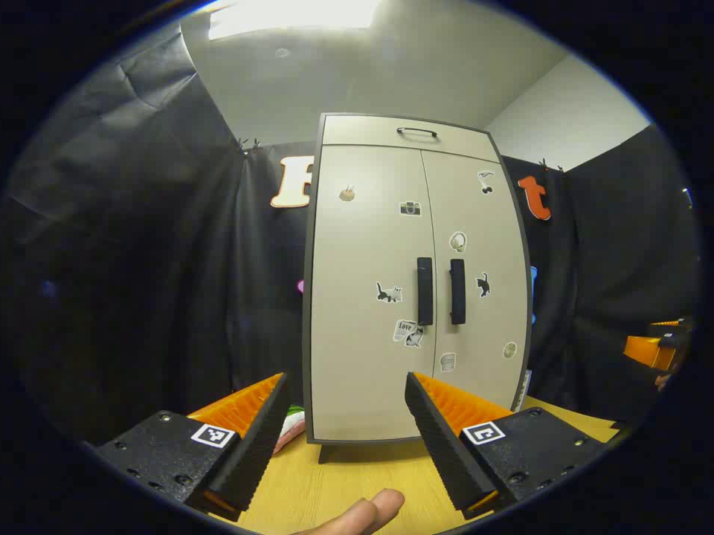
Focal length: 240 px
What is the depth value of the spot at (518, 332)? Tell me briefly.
I'd say 46 cm.
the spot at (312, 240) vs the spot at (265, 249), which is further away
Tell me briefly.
The spot at (265, 249) sits farther back.
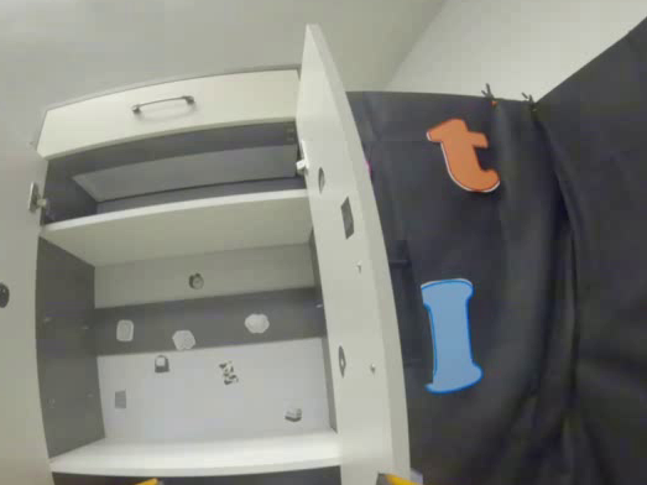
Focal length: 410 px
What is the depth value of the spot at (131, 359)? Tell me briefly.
I'd say 74 cm.
